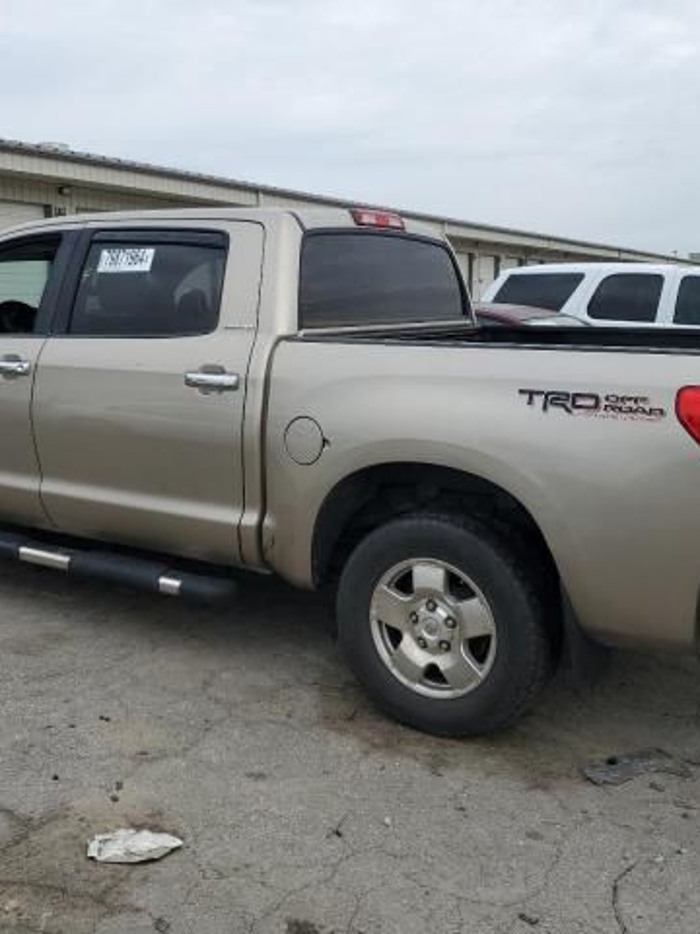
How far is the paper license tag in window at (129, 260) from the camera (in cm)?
445.7
